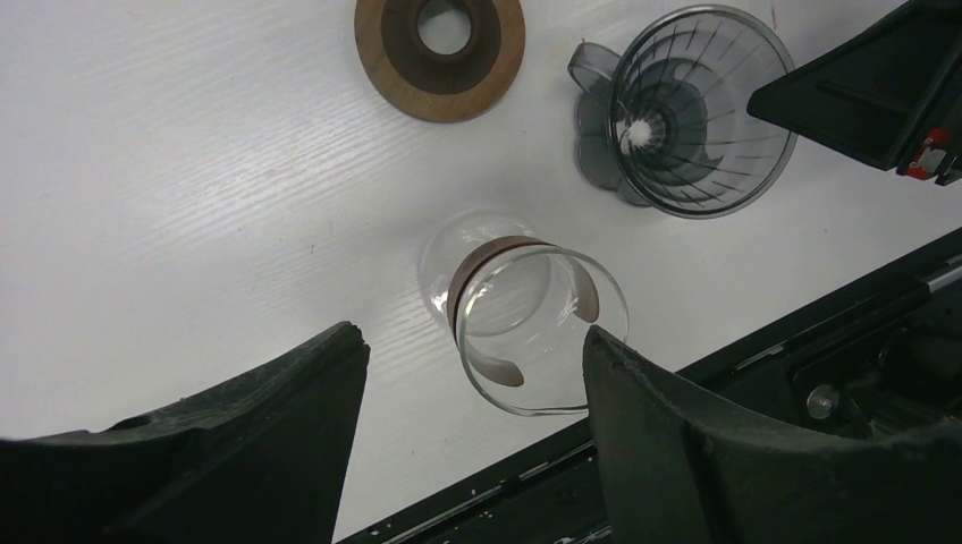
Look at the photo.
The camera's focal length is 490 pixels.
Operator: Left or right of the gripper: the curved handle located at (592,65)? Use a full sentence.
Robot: The lateral correction needed for the curved handle located at (592,65) is to the right.
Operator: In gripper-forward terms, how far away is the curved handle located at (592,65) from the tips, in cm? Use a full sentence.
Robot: The approach-axis offset between the TCP and the curved handle located at (592,65) is 21.5 cm.
